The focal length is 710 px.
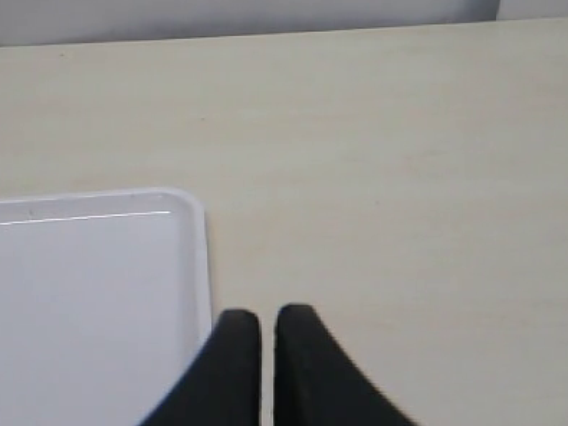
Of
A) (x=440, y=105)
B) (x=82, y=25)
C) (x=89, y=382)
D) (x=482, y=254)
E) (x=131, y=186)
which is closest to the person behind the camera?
(x=89, y=382)

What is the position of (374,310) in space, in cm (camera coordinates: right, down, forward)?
(4.8, 5.2, 38.5)

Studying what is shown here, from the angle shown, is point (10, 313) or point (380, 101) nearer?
point (10, 313)

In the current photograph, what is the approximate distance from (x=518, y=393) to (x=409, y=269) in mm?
95

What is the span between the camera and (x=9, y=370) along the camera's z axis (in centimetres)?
34.8

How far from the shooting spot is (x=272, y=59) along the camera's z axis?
0.656 metres

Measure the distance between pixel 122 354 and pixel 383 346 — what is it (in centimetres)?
13.1

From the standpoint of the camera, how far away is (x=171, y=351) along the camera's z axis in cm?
35.7

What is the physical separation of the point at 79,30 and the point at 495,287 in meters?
0.496

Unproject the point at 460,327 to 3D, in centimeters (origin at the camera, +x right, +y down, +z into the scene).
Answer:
(9.1, 5.9, 37.6)

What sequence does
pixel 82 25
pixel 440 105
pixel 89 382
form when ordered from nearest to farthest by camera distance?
pixel 89 382 → pixel 440 105 → pixel 82 25

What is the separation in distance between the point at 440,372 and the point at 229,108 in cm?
30.3

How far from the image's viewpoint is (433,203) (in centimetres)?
46.5

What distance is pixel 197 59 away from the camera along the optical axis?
658 millimetres

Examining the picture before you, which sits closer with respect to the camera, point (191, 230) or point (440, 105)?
point (191, 230)

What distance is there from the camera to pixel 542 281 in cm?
40.5

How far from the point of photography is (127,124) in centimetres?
55.8

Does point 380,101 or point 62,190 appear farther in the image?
point 380,101

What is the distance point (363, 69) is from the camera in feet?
2.084

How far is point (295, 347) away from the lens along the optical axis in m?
0.099

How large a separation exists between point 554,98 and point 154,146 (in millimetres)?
321

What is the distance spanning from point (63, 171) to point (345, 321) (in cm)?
24.1

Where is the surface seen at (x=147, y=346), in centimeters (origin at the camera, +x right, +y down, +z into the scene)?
(-7.0, 6.8, 36.1)
